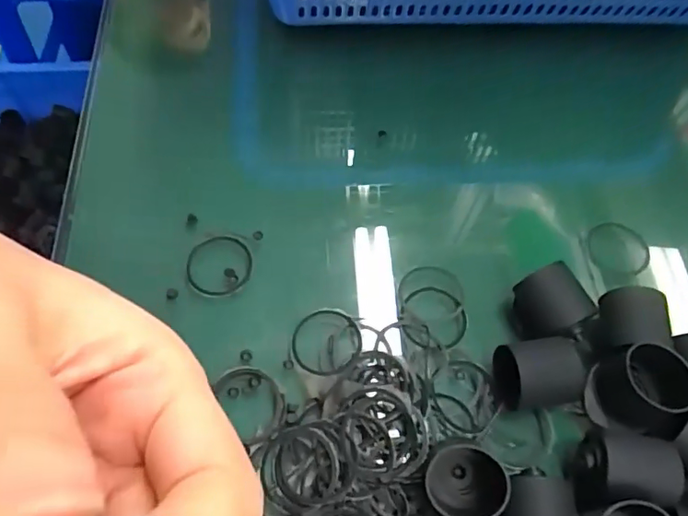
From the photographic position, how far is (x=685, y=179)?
69.6 cm

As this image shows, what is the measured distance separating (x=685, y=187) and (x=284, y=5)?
0.610m

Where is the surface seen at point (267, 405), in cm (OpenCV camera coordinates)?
(-3.6, 6.9, 24.9)

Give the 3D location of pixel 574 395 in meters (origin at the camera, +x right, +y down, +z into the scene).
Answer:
(0.103, 0.061, 0.238)

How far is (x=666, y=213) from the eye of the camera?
28.43 inches

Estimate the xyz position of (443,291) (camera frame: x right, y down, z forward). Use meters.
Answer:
(0.052, 0.017, 0.277)

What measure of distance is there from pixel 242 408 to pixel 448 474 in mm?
97

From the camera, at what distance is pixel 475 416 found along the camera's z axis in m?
0.250

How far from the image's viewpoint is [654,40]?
38.3cm

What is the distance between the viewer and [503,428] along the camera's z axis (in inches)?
9.90

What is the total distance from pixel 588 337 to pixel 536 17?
0.218 meters

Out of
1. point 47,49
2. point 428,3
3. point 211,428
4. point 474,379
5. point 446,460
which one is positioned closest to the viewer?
point 211,428

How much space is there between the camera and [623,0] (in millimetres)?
343

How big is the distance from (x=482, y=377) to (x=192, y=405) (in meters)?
0.183

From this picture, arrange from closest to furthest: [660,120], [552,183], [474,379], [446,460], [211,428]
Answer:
1. [211,428]
2. [446,460]
3. [474,379]
4. [660,120]
5. [552,183]

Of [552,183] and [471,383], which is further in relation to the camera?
[552,183]

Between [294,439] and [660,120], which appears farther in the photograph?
[660,120]

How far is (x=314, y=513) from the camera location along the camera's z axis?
0.222m

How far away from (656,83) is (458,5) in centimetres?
18.8

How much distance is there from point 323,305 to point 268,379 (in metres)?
0.045

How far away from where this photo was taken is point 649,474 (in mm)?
219

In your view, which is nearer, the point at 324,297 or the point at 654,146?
the point at 324,297

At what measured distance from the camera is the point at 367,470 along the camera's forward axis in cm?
22.9
